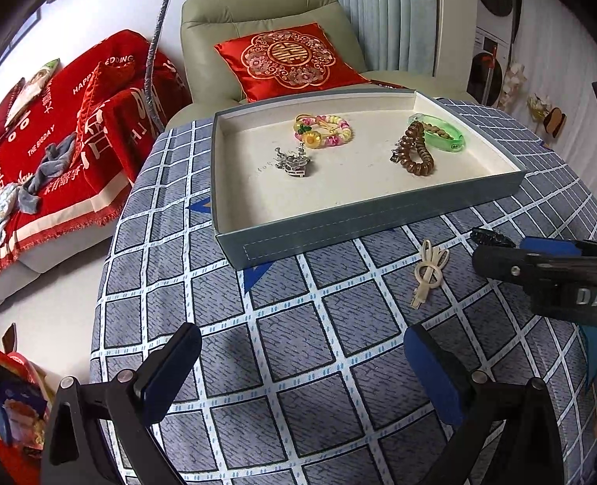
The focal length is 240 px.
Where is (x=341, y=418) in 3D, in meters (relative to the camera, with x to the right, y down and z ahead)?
(0.021, 0.085, 0.093)

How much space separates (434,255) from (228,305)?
0.14 m

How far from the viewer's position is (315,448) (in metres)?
0.08

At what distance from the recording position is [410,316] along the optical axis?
12.3 centimetres

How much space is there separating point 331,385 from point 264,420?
1.54 inches

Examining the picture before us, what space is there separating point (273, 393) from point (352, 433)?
45mm

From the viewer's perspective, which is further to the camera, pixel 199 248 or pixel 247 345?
pixel 199 248

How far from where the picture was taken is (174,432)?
90 millimetres

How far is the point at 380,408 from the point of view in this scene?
0.09 meters

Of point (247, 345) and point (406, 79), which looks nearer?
point (247, 345)

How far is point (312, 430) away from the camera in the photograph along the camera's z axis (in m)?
0.09

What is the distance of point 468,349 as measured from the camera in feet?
0.34

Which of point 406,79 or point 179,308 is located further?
point 406,79

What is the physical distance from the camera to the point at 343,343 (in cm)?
11.8

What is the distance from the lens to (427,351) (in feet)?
0.26

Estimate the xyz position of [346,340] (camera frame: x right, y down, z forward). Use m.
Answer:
(0.025, 0.052, 0.119)

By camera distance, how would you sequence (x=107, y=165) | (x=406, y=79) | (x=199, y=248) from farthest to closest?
(x=406, y=79) → (x=107, y=165) → (x=199, y=248)

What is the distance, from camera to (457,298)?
12.5cm

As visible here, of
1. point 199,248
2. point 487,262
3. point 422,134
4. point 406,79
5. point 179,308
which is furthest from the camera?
point 406,79

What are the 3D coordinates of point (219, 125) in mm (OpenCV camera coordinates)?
(-95, -143, 258)

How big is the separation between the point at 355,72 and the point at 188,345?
0.91 meters

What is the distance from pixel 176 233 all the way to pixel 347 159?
0.16m

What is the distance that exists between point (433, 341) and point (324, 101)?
29.6 centimetres
